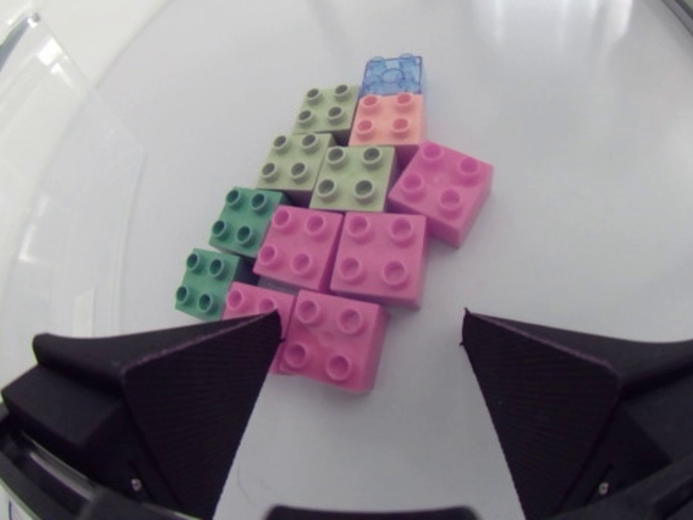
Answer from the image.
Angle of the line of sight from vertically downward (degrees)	26 deg
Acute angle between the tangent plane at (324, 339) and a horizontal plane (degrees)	3 deg
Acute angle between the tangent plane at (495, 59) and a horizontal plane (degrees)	0 deg
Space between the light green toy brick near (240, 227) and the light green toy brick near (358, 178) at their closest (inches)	0.6 inches
